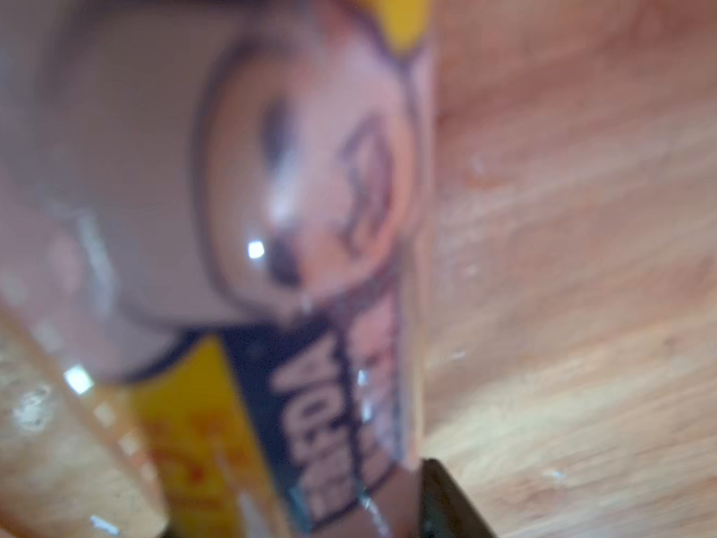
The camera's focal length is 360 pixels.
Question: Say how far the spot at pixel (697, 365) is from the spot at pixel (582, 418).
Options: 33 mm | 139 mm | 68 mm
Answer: 33 mm

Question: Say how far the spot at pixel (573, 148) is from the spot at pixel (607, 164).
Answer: 8 mm

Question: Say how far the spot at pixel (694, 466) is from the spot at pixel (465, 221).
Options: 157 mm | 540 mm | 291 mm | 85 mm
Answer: 157 mm

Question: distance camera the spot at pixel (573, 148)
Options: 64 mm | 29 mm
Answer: 64 mm

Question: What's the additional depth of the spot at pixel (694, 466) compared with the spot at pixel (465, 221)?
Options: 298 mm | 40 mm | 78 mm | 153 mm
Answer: 78 mm

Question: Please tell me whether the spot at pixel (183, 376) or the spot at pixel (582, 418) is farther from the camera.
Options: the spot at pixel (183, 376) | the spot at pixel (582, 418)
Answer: the spot at pixel (582, 418)

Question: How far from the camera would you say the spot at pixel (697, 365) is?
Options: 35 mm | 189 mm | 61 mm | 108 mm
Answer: 108 mm

